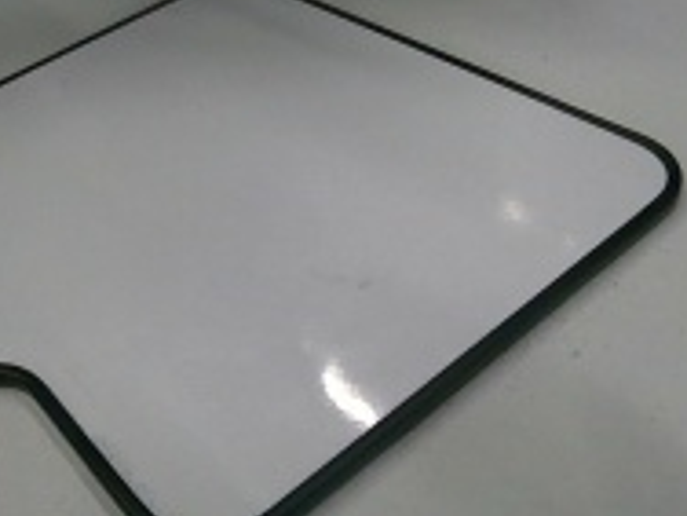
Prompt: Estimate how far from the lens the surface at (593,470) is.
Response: It's about 6.1 inches away.

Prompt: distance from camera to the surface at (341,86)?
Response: I'd say 10.0 inches.

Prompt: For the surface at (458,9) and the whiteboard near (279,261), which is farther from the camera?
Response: The surface at (458,9), it's more distant.

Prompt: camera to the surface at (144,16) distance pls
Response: 12.1 inches or so.

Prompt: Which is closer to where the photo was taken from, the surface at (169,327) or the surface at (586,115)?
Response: The surface at (169,327) is nearer.

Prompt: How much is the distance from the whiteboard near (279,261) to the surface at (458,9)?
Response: About 5.4 inches.

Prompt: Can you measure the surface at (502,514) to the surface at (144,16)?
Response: Close to 9.3 inches.

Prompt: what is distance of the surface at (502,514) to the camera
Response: It's about 5.9 inches away.

